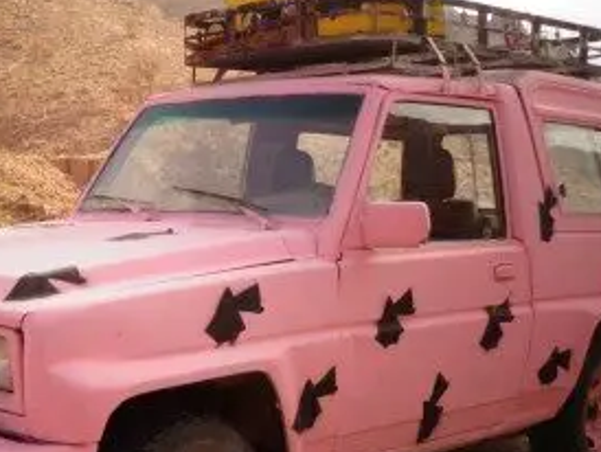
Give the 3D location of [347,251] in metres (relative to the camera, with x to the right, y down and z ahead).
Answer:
(0.17, 0.10, 3.28)

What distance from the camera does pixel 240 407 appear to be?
3.09 meters

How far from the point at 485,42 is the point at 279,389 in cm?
248

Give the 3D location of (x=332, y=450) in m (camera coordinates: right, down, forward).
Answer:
(0.11, 0.85, 3.23)

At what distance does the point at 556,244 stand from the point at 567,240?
0.36ft

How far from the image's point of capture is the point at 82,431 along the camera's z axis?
2.39 m

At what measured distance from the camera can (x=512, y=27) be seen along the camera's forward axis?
4.91m

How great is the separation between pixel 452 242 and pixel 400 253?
0.43 meters

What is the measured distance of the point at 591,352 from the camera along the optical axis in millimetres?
4726

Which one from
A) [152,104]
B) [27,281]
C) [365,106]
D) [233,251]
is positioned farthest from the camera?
[152,104]

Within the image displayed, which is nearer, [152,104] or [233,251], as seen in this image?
[233,251]

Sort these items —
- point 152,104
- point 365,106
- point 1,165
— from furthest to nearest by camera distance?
point 1,165 > point 152,104 > point 365,106

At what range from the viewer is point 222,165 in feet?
12.5

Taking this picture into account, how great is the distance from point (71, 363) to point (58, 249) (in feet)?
2.49

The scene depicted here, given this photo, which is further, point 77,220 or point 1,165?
point 1,165

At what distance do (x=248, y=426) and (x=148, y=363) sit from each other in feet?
2.18

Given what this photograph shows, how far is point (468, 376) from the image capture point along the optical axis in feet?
12.5

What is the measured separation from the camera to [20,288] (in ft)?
8.16

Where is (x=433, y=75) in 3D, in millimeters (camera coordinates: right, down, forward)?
(585, -682, 3953)

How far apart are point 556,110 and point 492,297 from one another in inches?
48.4

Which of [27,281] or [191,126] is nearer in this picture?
[27,281]

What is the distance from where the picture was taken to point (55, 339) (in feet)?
7.77

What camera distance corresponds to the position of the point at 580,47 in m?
5.28
